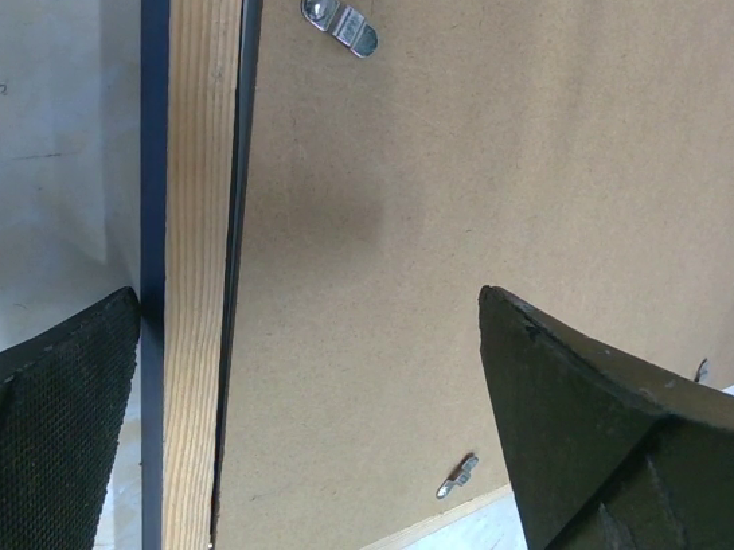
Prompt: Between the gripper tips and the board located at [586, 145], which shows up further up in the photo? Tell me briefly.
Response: The board located at [586, 145] is further up in the photo.

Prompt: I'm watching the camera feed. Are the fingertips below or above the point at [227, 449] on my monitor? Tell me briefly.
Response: In the camera image, the fingertips are above the point at [227, 449].

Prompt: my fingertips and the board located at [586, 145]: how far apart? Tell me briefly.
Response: 0.133 metres in a straight line.

